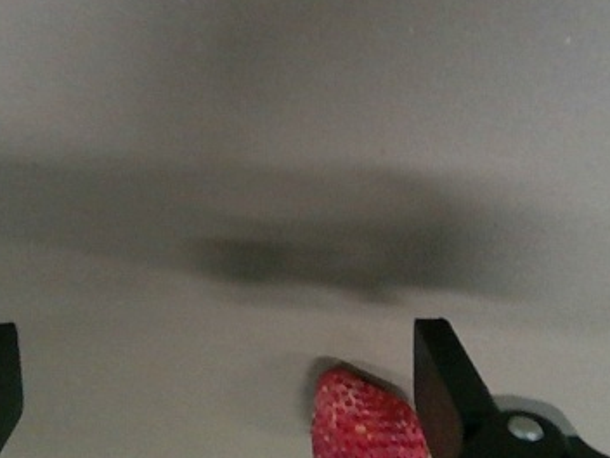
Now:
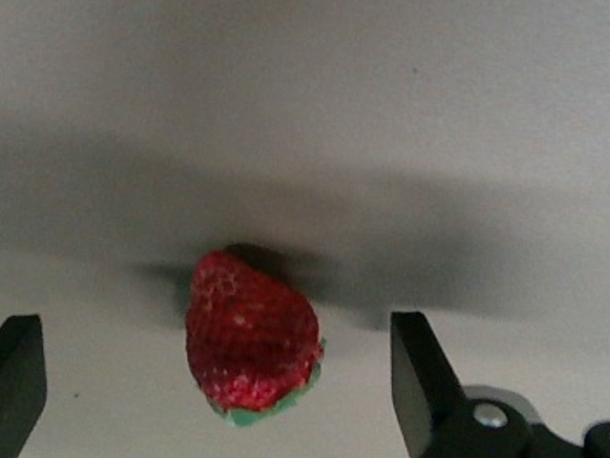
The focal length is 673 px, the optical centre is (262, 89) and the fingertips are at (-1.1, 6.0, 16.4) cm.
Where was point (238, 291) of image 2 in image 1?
[357, 404]
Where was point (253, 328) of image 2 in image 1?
[371, 433]
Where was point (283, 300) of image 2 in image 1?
[389, 404]
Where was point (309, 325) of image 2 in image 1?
[410, 422]
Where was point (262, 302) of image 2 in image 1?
[375, 409]
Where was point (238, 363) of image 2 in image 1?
out of view
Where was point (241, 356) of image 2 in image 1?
out of view
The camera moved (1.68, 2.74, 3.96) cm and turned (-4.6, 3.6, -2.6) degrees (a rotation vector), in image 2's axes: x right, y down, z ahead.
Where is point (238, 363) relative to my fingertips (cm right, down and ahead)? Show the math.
Match in image 1: out of view, so can't triangulate
Depth by eye ≈ 14.6 cm
Right of the camera = (x - centre x) × depth / focal length = (238 - 262) × 14.6 / 673 = -0.5 cm
Down from the camera = (y - centre y) × depth / focal length = (363 - 89) × 14.6 / 673 = 5.9 cm
From the fingertips = (right, down, depth) - fingertips = (-0.5, 5.9, 14.6) - (-1.1, 6.0, 16.4) = (0.6, -0.1, -1.8) cm
Is that point where the fingertips would close? yes
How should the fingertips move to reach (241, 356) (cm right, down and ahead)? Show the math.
Match in image 1: out of view, so can't triangulate
Depth by eye ≈ 14.6 cm
Right of the camera = (x - centre x) × depth / focal length = (241 - 262) × 14.6 / 673 = -0.5 cm
Down from the camera = (y - centre y) × depth / focal length = (356 - 89) × 14.6 / 673 = 5.8 cm
From the fingertips = (right, down, depth) - fingertips = (-0.5, 5.8, 14.6) - (-1.1, 6.0, 16.4) = (0.6, -0.2, -1.8) cm
Is that point where the fingertips would close? yes
